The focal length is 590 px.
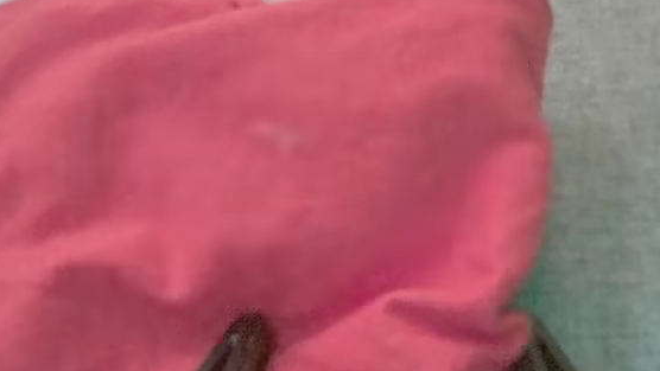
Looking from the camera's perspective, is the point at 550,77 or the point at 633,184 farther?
the point at 550,77

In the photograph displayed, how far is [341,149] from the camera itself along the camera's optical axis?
0.09 meters

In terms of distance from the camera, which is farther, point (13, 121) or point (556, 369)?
point (13, 121)

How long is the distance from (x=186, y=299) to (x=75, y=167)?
1.26 inches

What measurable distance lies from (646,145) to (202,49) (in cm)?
8.2

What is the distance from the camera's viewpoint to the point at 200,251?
95mm

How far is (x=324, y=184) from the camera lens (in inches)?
3.53

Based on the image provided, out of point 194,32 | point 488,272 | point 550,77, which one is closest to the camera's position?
point 488,272

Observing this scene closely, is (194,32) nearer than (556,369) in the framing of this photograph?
No

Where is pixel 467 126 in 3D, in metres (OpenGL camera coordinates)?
(0.020, 0.008, -0.086)

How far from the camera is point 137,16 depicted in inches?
4.61

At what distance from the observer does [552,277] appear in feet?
0.32

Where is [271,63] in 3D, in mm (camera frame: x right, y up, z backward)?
(-9, 19, -98)

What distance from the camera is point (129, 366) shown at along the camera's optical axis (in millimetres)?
94

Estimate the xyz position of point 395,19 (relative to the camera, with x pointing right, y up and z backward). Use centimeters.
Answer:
(1.0, 2.5, -9.4)

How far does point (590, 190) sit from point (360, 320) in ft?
0.17

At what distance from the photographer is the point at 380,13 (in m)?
0.10

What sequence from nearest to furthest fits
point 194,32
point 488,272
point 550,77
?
1. point 488,272
2. point 194,32
3. point 550,77

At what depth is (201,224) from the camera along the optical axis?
0.10m

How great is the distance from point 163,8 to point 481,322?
8.1 centimetres

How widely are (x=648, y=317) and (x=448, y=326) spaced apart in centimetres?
3.5

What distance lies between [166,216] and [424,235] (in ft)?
0.14

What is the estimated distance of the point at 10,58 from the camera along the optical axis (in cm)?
12.5
